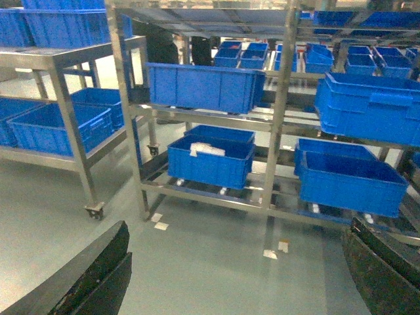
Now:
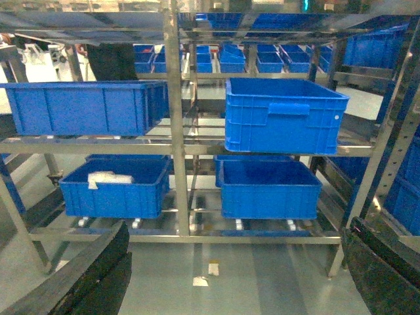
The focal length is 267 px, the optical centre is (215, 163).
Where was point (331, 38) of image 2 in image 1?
out of view
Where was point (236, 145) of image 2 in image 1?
[333, 128]
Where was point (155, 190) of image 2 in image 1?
[244, 165]
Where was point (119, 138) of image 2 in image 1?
[226, 113]
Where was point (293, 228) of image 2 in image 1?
[371, 221]
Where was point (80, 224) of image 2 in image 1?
[178, 183]
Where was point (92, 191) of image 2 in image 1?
[192, 158]
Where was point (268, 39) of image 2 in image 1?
[370, 38]
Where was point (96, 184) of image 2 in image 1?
[196, 152]
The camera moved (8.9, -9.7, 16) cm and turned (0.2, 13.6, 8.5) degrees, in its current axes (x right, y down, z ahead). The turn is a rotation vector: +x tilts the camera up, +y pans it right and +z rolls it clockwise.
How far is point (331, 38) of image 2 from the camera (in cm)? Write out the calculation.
In image 1: out of view, so can't triangulate
Depth ≈ 114.5 cm
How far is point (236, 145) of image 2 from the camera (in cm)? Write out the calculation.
In image 1: (333, 128)
Lens distortion: small
Corrected for the turn = (333, 128) rotated by (-0.2, -13.6, -8.5) degrees = (258, 120)
Parallax in y = 120 - 145 = -25 px
Pixels from centre = 120 - 163 = -43 px
Depth = (focal length * move down - pixels from centre * move ahead) / parallax = (267 * (-9.7) - (-43) * 16) / (-25) = (-2589.9 - (-688)) / (-25) = -1901.9 / (-25) = 76.1 cm
